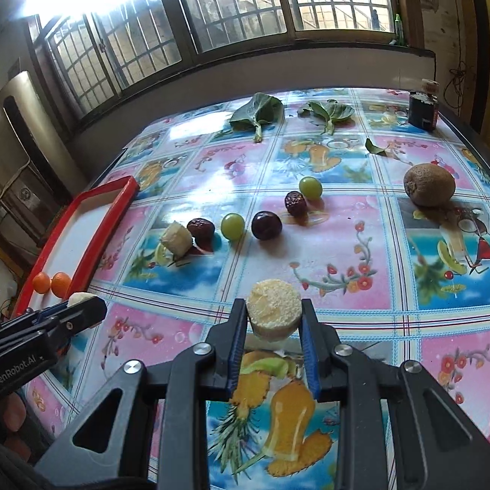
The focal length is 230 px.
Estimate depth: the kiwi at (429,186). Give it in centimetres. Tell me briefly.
From the viewpoint of this photo, the kiwi at (429,186) is 17.6cm away.
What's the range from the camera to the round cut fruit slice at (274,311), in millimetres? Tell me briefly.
Looking through the camera, the round cut fruit slice at (274,311) is about 109mm away.
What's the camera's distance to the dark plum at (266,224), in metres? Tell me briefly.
The dark plum at (266,224) sits 0.204m from the camera.
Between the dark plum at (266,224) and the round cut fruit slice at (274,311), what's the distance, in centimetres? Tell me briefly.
From the dark plum at (266,224) to the round cut fruit slice at (274,311) it is 10.9cm.
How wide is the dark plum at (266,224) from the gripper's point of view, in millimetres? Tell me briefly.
The dark plum at (266,224) is approximately 29mm in width.
